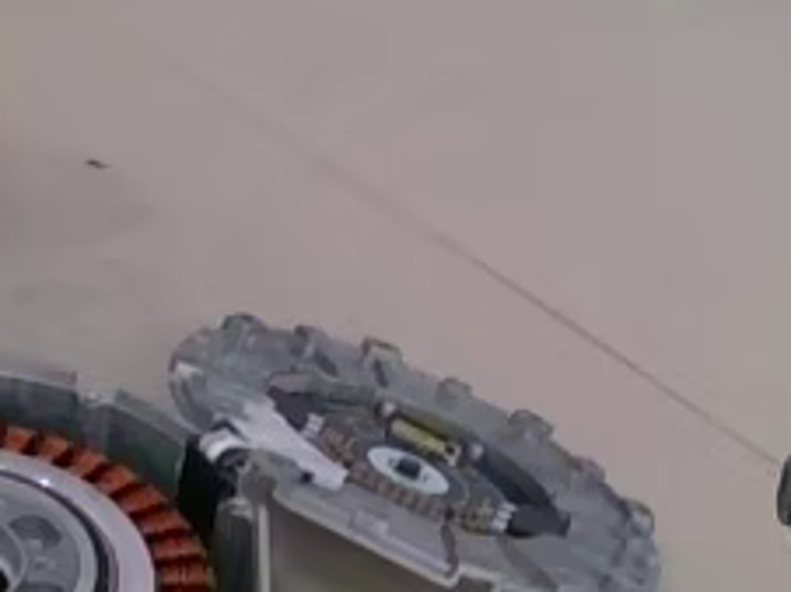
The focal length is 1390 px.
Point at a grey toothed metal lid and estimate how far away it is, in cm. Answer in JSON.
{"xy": [460, 488], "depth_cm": 23.1}
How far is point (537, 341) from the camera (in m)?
0.31
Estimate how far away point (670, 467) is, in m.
0.27
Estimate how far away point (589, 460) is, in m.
0.25
